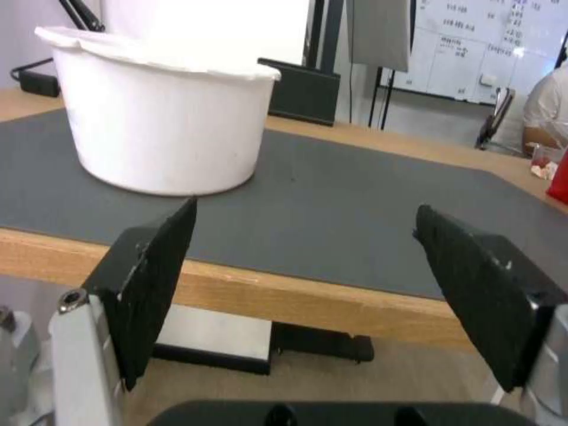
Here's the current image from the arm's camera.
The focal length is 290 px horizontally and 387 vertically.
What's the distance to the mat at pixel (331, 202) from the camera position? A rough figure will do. approximately 13in
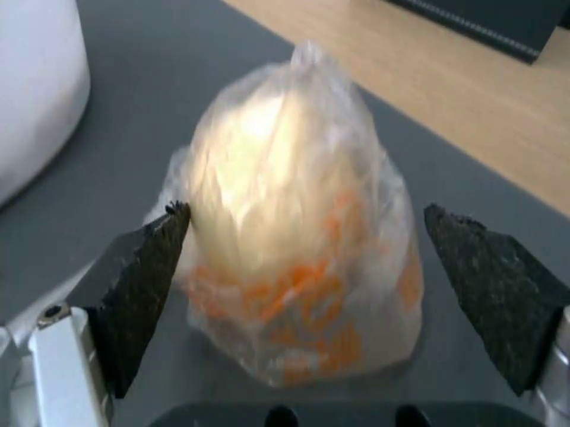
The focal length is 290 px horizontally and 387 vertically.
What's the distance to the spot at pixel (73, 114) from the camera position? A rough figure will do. approximately 7in
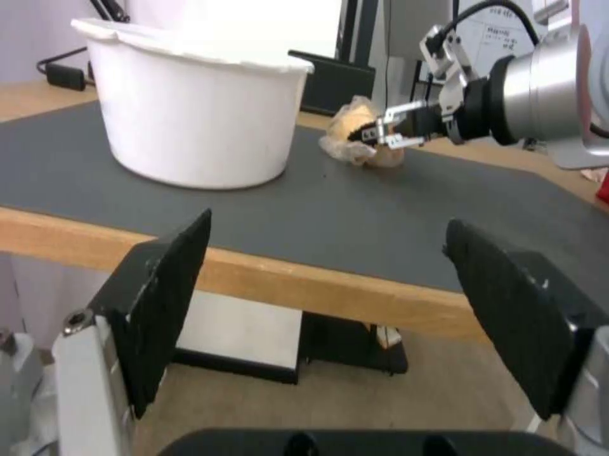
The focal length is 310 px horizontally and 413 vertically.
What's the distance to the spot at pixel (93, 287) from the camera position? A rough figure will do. approximately 40in
